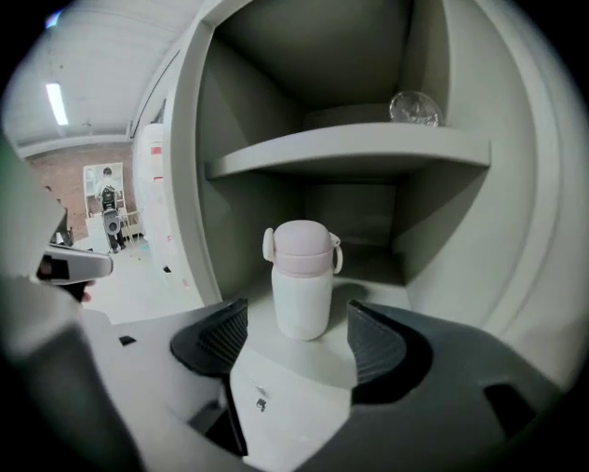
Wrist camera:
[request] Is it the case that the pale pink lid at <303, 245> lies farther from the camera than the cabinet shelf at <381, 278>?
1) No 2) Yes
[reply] 1) No
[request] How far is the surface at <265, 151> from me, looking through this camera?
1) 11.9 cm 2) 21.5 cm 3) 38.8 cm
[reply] 1) 11.9 cm
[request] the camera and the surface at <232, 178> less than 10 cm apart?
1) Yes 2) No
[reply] 2) No
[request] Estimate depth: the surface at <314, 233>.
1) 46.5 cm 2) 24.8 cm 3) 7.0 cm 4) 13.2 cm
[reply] 4) 13.2 cm
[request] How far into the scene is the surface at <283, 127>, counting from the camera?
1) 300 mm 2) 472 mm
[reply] 1) 300 mm
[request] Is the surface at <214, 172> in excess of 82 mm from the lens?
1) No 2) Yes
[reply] 2) Yes
